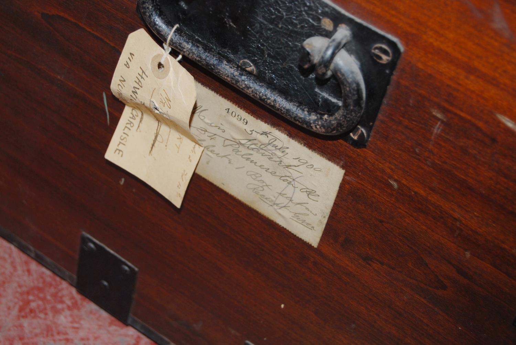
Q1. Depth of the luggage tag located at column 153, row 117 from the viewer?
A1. About 54 cm

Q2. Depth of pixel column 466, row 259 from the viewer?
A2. About 46 cm

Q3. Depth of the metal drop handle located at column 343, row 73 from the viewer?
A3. About 43 cm

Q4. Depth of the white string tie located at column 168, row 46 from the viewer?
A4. About 48 cm

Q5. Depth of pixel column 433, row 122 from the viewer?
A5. About 43 cm

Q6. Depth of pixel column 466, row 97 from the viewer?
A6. About 42 cm

